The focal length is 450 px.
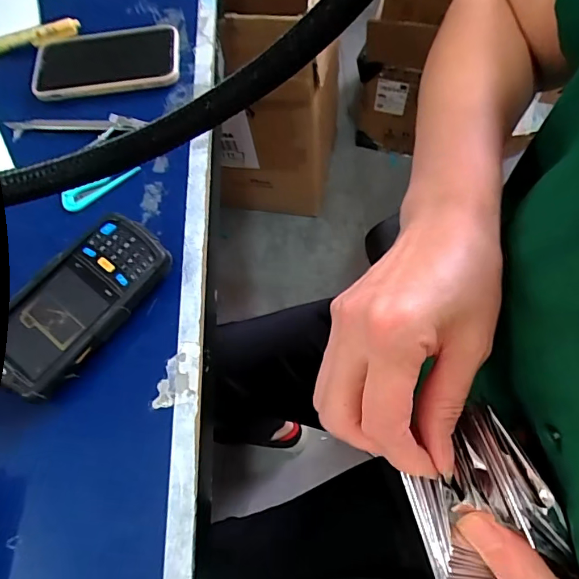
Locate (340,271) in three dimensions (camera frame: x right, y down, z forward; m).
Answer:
(0.141, -0.049, 1.249)

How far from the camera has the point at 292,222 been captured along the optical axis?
4.255 feet

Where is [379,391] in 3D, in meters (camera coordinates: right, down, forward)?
(0.038, 0.043, 0.191)

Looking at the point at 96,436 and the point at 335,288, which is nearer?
the point at 96,436

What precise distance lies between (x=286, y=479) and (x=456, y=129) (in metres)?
0.955

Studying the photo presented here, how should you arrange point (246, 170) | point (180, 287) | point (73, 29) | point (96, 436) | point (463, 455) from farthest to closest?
1. point (246, 170)
2. point (73, 29)
3. point (180, 287)
4. point (96, 436)
5. point (463, 455)

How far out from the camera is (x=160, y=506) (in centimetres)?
31.7

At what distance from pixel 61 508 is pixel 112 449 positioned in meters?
0.051

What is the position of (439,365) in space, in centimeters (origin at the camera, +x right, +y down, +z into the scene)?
(6.8, 3.5, 20.5)

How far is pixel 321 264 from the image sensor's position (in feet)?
4.046

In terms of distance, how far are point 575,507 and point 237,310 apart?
41.74 inches

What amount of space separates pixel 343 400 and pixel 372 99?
112.7 cm

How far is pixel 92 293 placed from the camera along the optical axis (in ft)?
1.151

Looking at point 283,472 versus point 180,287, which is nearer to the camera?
point 180,287

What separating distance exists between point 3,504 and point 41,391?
0.083m

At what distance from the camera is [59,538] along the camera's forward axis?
0.314 m

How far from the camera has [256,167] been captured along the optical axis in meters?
1.104

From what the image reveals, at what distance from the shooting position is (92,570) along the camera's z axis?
0.308m

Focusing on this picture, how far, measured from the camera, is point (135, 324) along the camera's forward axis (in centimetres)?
36.6

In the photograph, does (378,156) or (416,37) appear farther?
(378,156)

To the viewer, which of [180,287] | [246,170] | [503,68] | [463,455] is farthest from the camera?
[246,170]

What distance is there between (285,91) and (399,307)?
75.0 centimetres

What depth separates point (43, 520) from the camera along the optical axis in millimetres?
317
